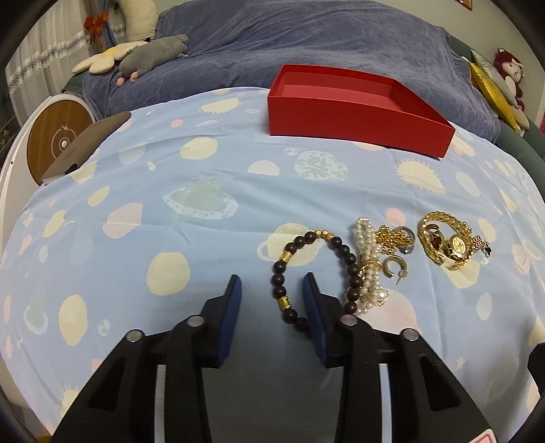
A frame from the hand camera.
How far into the scene is the open red box @ (354, 121), counting from the camera? Use a full sentence.
The scene depth at the open red box @ (354, 121) is 20.1 cm.
i need the depth for the spot at (261, 289)
Use a full sentence.
The range from the camera to the spot at (261, 289) is 12.4 cm.
Please tell me the depth of the blue patterned cloth @ (170, 204) as seen from the camera. Use a full sentence.
The camera sees the blue patterned cloth @ (170, 204) at a depth of 16.7 cm.
Could you estimate how far the spot at (350, 186) is from the camera? Use a full sentence.
Relative to the camera, the spot at (350, 186) sits at a depth of 17.6 cm.
Nearer to camera: the spot at (127, 337), or the spot at (243, 262)? Use a full sentence.
Of the spot at (127, 337) and the spot at (243, 262), the one in front from the camera's view is the spot at (127, 337).
